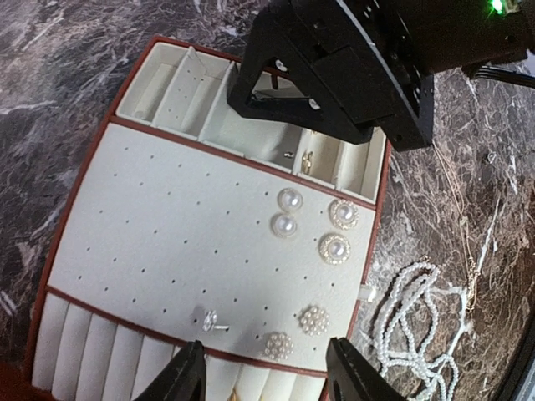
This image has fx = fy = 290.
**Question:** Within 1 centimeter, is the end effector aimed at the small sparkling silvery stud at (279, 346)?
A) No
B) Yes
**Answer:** A)

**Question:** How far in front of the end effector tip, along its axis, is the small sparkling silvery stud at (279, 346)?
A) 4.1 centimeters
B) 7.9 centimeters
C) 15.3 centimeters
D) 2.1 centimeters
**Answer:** D)

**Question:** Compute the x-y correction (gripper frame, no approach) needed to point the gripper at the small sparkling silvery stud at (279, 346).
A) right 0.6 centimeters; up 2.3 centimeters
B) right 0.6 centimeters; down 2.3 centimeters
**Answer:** B)

